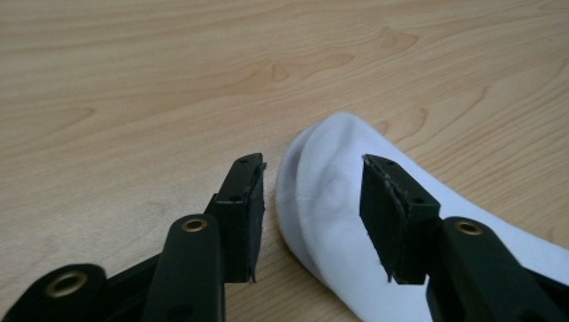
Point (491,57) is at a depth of 24 centimeters.
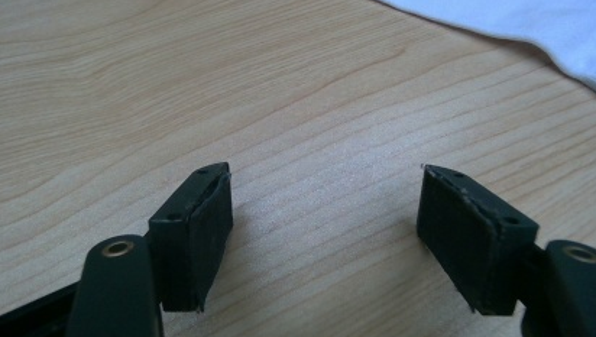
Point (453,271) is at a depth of 8 centimeters.
